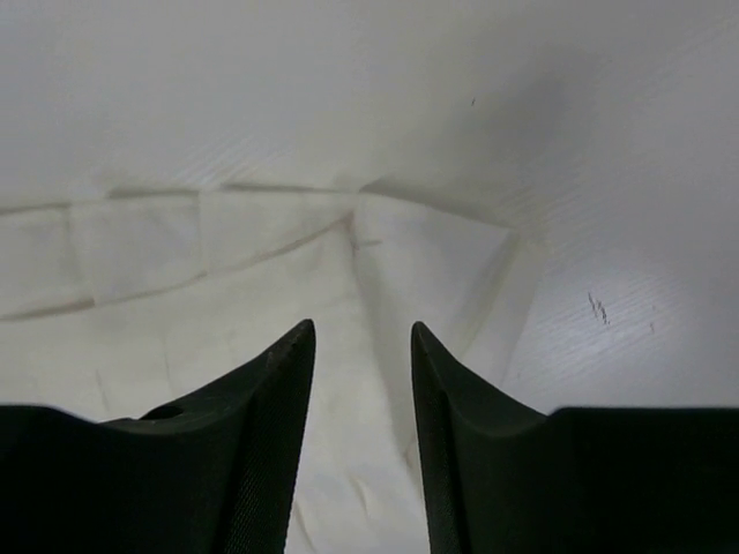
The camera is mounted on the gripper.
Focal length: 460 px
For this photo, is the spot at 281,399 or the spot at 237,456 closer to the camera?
The spot at 237,456

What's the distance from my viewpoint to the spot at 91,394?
10.1 inches

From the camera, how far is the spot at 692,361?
9.8 inches

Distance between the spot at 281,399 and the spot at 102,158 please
7.9 inches

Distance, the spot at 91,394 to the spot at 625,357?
11.9 inches

